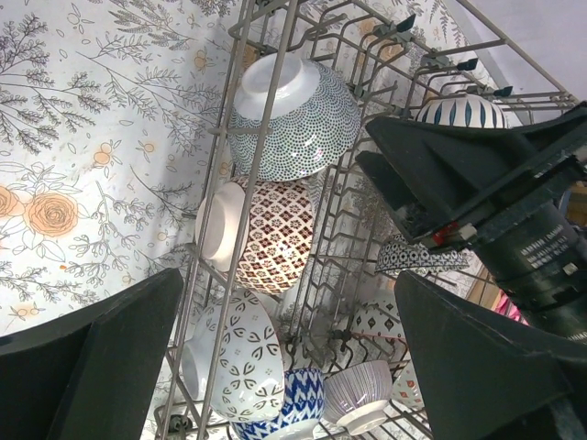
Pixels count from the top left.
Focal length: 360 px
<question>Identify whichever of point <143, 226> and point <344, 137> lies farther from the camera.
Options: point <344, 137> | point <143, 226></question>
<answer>point <143, 226></answer>
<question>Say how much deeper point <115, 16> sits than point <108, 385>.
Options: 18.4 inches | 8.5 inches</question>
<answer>8.5 inches</answer>
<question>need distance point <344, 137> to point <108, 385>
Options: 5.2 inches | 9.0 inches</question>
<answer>9.0 inches</answer>
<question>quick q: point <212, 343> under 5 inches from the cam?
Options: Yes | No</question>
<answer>No</answer>
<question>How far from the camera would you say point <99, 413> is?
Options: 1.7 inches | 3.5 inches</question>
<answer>3.5 inches</answer>
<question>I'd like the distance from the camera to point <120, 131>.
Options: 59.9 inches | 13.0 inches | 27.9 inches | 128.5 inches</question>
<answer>13.0 inches</answer>
